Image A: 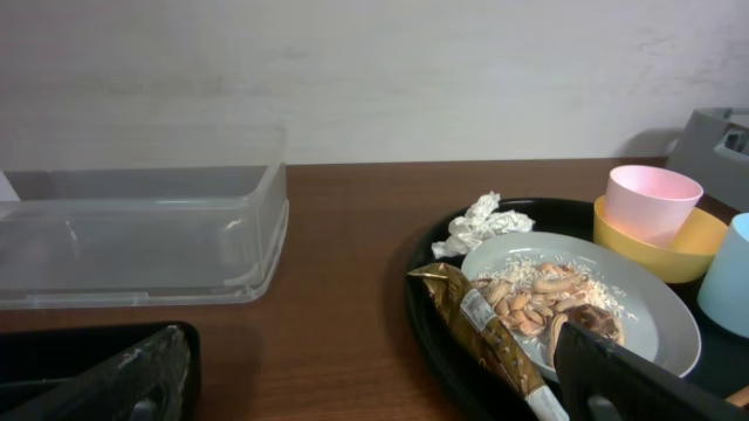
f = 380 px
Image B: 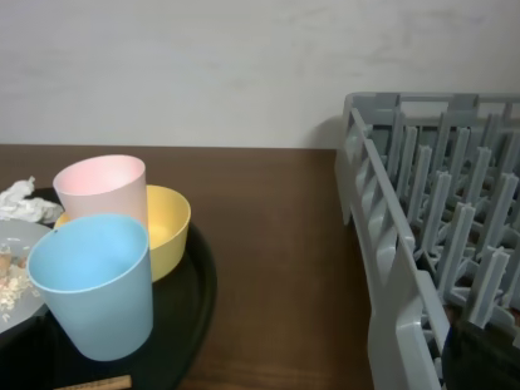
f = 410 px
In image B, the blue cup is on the left.
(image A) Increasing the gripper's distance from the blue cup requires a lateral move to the left.
